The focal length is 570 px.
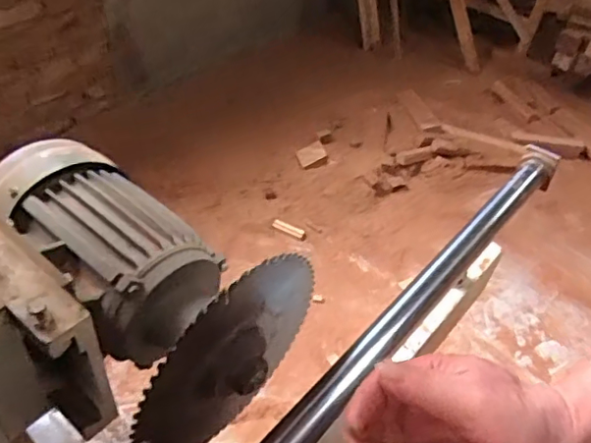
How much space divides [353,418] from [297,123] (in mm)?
1701

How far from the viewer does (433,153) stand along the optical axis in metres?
1.857

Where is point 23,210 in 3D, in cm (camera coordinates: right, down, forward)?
(-28.4, -1.1, 59.5)

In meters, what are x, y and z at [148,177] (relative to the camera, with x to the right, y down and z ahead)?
(-0.463, -0.139, 1.797)

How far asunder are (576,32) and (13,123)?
190.5cm

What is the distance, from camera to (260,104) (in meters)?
2.075

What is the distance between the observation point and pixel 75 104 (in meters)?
1.902

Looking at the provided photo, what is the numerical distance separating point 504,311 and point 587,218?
51.8 cm

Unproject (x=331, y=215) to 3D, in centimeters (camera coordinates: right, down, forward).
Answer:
(10.7, -1.8, 170.1)

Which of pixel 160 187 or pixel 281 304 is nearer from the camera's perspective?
pixel 281 304

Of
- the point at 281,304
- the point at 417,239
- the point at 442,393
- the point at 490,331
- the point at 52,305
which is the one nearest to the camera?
the point at 442,393

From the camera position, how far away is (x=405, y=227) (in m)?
1.696

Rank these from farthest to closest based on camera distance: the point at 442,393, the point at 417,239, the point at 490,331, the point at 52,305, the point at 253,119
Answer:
the point at 253,119 > the point at 417,239 > the point at 490,331 > the point at 52,305 > the point at 442,393

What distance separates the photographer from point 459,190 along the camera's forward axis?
5.947 ft

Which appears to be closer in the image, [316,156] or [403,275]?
[403,275]

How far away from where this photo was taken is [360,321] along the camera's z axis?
1471 millimetres

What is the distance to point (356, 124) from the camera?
6.554ft

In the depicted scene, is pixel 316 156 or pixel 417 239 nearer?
pixel 417 239

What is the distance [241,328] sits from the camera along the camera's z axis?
530 mm

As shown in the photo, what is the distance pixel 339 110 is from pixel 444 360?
5.843 feet

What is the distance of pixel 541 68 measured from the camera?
7.278 feet

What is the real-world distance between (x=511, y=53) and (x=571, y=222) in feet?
2.726

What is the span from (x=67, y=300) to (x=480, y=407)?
34.7 centimetres
